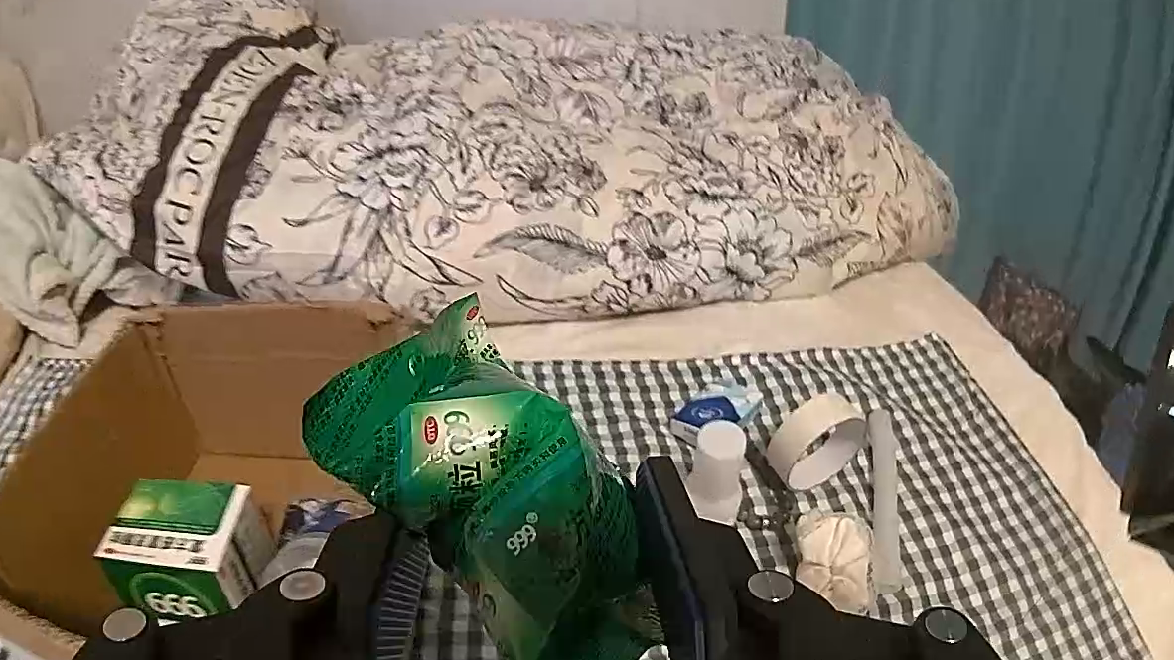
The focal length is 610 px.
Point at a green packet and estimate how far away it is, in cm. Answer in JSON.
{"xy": [454, 445], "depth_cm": 8.8}
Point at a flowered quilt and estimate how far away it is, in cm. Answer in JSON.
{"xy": [542, 167], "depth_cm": 63.9}
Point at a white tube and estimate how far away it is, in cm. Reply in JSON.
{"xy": [884, 450], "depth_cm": 45.8}
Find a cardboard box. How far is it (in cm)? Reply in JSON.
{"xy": [200, 391], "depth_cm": 43.6}
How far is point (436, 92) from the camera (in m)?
0.685
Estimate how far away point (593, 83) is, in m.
0.791
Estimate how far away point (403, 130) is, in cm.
63.5
